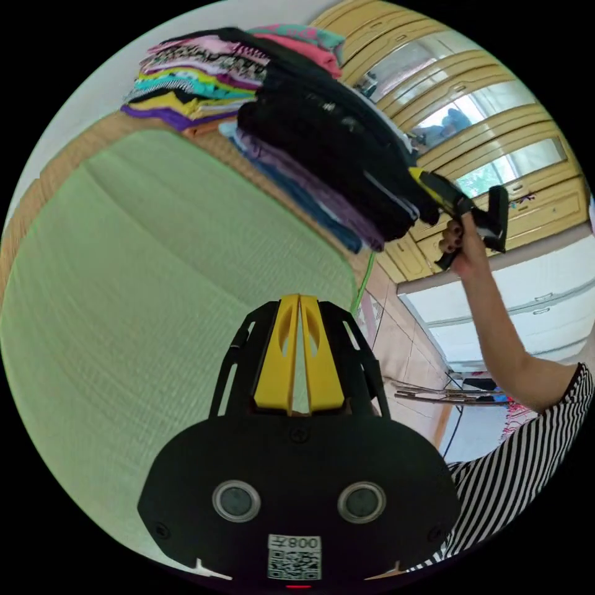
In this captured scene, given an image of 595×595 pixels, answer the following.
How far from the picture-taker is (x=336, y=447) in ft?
0.140

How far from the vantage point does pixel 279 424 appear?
0.164 feet

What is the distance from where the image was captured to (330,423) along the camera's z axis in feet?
0.164

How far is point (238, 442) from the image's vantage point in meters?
0.043

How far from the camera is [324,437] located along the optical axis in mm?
46

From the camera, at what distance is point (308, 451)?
0.138 feet

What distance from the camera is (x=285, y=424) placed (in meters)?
0.050
